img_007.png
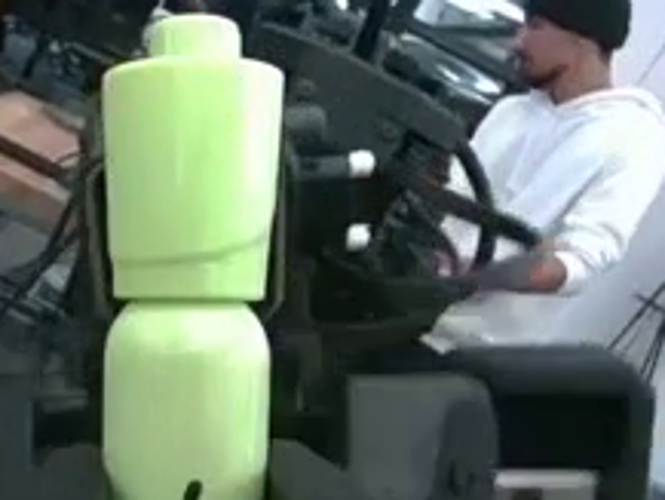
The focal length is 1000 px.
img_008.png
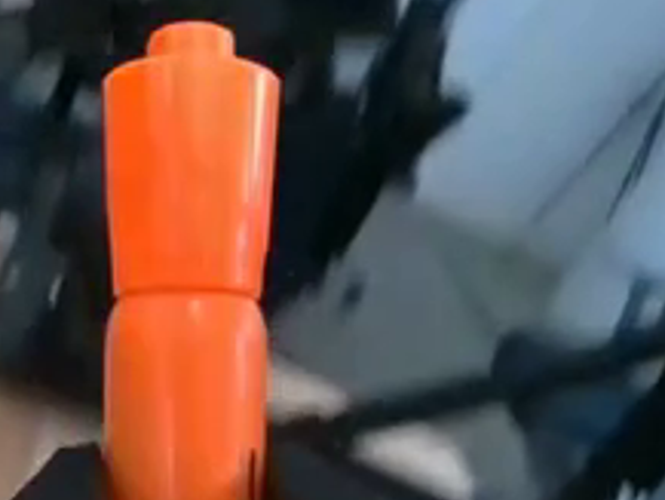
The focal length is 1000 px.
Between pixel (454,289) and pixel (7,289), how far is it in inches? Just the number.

148.6

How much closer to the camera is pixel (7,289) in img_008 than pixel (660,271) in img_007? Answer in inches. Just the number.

153.0

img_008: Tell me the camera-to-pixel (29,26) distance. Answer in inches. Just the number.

16.1

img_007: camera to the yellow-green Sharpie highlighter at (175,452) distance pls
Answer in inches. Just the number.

3.6

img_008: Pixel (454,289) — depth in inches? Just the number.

171.8

